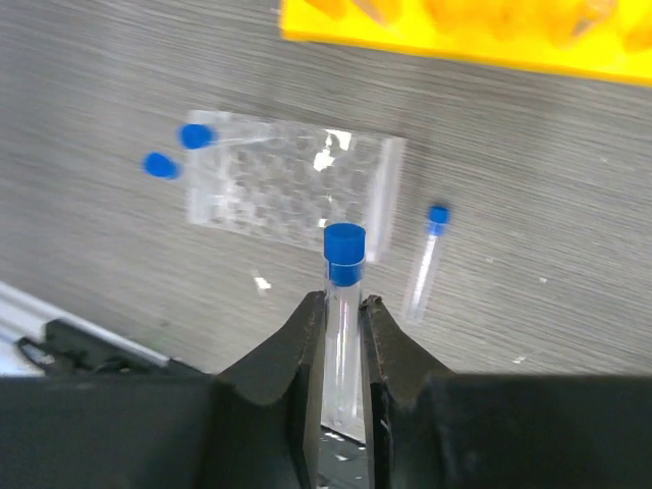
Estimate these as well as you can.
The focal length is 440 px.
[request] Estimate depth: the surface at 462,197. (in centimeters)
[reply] 27.3
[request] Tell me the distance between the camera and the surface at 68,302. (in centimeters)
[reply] 41.8
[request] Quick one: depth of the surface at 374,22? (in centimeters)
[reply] 25.3
